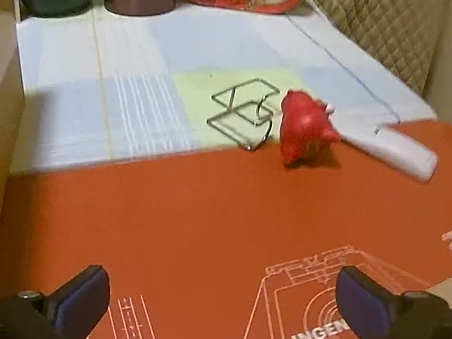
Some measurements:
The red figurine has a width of 45 millimetres.
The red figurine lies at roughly 349 millimetres from the camera.
